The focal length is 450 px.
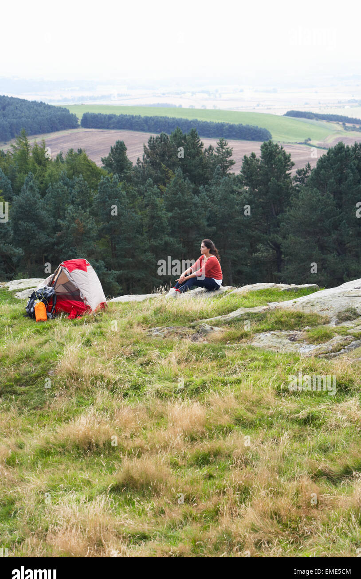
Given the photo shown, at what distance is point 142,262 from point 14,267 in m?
11.1

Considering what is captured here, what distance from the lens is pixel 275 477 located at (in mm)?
4481

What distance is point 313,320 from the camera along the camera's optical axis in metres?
9.08

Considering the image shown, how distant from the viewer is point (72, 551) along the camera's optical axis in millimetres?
3737

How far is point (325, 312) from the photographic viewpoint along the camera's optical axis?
940 centimetres

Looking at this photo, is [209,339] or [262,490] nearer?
[262,490]

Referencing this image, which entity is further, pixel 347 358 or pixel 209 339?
pixel 209 339

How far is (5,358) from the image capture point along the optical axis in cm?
824

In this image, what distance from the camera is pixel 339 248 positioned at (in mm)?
38719

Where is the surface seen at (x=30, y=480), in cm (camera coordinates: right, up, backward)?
(-163, -207, -484)

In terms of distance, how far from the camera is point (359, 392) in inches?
245

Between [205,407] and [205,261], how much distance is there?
697 cm

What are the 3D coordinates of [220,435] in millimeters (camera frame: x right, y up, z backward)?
(490, -1779, -5439)

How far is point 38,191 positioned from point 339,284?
27826mm

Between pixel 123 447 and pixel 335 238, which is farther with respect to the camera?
pixel 335 238

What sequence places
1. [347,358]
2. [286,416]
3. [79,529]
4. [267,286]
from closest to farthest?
[79,529] < [286,416] < [347,358] < [267,286]

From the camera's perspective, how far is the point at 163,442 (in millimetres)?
5362

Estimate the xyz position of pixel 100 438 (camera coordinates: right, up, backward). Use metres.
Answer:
(-0.99, -1.85, -5.52)

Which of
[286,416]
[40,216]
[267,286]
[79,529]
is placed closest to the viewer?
[79,529]

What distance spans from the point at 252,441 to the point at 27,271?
110ft

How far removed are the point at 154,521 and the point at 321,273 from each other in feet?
115

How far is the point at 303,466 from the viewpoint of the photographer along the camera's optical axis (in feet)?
15.4
